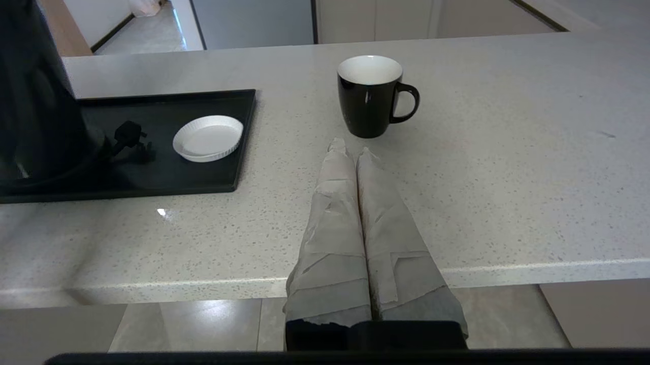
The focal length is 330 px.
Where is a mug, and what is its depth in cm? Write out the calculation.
Location: (373, 99)
Edge pixels: (351, 57), (391, 123)
Span in the image = √((391 − 351)² + (123 − 57)²) = 77 px
True span ≈ 11.0 cm
Distance from the camera = focal length × true span / span in the image = 330 × 11.0 / 77 = 47.1 cm
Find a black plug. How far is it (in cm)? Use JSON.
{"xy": [129, 134], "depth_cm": 46.1}
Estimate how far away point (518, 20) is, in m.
1.084
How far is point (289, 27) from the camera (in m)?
1.759
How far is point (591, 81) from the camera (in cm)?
58.6
